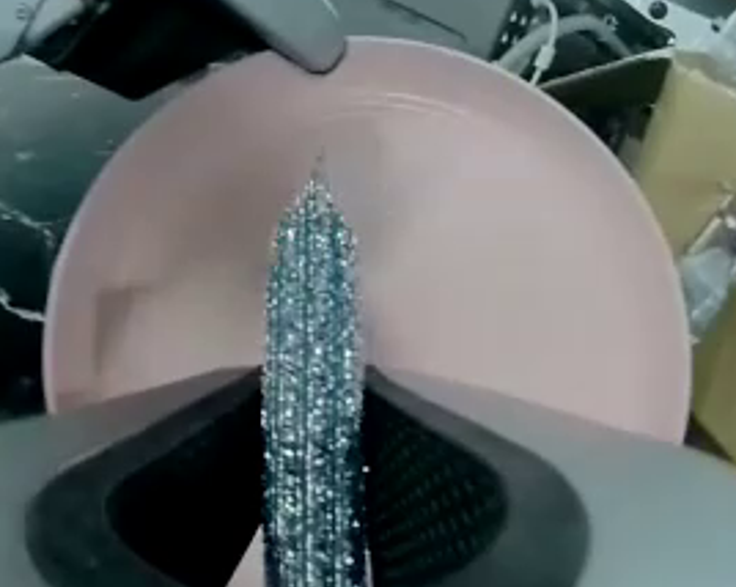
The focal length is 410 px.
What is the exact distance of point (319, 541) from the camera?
4.01 inches

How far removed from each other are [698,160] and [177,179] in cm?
35.8

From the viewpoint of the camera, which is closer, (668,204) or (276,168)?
(276,168)

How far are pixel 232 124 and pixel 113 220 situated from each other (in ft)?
0.21

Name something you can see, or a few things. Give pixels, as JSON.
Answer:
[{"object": "plate", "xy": [484, 248]}, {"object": "scrubber", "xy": [314, 382]}]

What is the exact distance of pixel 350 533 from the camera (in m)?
0.10

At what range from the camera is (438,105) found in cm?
18.5

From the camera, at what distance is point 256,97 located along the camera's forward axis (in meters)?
0.16

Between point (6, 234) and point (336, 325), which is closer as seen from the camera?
point (336, 325)

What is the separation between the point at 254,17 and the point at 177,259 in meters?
0.11

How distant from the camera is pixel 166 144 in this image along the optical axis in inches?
5.75

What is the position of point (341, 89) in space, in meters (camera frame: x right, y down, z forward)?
(-0.011, -0.093, 0.172)

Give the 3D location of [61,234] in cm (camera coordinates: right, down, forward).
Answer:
(-19.6, -2.8, 22.5)

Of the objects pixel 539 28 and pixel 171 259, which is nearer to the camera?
pixel 171 259

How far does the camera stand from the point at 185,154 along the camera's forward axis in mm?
153

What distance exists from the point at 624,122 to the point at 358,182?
1023 millimetres

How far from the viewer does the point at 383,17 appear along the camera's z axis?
0.67 m

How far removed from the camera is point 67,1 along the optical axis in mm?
93
